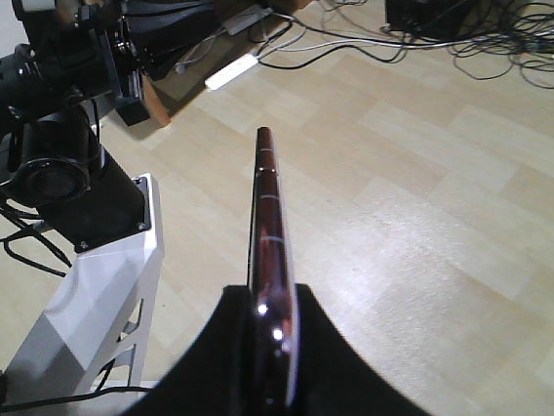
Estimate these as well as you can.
I need to know if the spot at pixel x=234, y=239 is closer than 0.6 m to the camera.

nope

How far is the spot at pixel x=48, y=215 from me, looking through this camera, in m?

0.49 m

From the camera's point of view, which is nearer: the spot at pixel x=481, y=32 or the spot at pixel x=184, y=368?

the spot at pixel x=184, y=368

